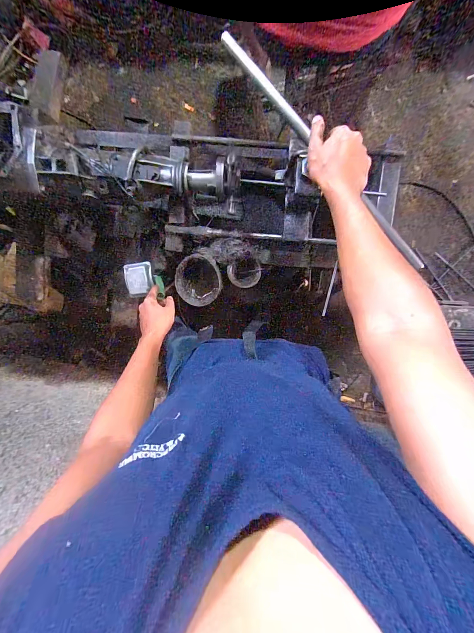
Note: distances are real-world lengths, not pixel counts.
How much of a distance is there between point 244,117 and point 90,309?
1.110 m

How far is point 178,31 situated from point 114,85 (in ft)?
1.205

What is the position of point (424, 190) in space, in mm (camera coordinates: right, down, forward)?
(850, -569, 1267)

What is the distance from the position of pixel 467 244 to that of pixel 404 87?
0.745m

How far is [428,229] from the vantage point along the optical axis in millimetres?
1296

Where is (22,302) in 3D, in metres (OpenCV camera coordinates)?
(-0.993, -0.064, 1.296)

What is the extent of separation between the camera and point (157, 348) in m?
0.535

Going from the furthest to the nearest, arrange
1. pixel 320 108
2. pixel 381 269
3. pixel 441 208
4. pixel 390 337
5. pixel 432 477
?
pixel 441 208 → pixel 320 108 → pixel 381 269 → pixel 390 337 → pixel 432 477

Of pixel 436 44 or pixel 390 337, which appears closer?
pixel 390 337

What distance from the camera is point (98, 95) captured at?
4.335 feet

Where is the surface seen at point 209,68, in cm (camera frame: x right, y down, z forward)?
(-12.5, -110.7, 125.5)

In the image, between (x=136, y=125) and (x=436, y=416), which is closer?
(x=436, y=416)

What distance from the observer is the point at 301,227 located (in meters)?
0.640

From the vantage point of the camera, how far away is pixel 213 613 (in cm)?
13.5

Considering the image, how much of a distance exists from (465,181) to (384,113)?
506 millimetres

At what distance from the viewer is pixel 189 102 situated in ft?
4.302

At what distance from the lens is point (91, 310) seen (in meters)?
1.303

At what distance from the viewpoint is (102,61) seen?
4.168ft

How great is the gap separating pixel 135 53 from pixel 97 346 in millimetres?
1342

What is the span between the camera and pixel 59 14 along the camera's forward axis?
126.3 centimetres

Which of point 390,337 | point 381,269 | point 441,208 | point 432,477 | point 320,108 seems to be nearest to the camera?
point 432,477

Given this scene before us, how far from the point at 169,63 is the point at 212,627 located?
1.741 m
